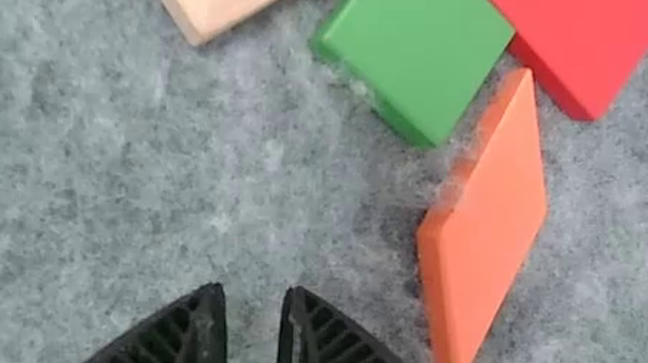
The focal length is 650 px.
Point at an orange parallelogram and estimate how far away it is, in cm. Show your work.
Pixel: (482, 225)
Edge pixels: (435, 199), (530, 247)
Size in pixels = √((530 - 435)² + (247 - 199)²) = 106 px
Physical size ≈ 2.5 cm
Distance = focal length × physical size / size in pixels = 650 × 2.5 / 106 = 15.3 cm
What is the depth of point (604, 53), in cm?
15.4
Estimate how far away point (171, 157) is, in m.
0.12
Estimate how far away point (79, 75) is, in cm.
11.8
